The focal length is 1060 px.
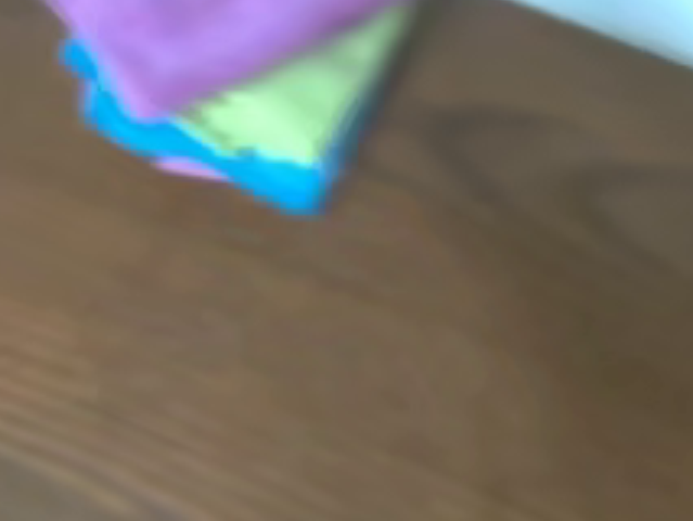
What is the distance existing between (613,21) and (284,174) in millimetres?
242

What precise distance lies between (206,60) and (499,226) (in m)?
0.191

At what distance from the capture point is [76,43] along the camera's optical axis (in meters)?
0.545

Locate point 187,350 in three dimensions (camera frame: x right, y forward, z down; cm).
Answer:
(-8.0, 54.4, 4.6)

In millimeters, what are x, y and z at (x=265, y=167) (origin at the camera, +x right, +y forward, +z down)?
(-39, 528, -44)

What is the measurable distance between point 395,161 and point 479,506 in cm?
19.8

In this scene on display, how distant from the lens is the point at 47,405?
52.6cm

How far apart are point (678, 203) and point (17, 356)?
14.57 inches

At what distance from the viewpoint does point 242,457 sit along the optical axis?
0.524m

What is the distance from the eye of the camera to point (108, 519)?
1.661 ft

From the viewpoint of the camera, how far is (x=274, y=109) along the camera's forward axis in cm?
51.9

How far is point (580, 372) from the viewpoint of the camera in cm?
55.7

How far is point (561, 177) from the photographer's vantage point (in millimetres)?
604

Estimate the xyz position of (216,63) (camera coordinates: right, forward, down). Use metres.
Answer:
(-0.057, 0.490, -0.087)

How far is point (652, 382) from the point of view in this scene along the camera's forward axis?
0.558 meters

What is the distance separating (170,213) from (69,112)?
80mm

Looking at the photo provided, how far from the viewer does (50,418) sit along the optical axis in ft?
1.719

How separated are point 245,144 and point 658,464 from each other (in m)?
0.267
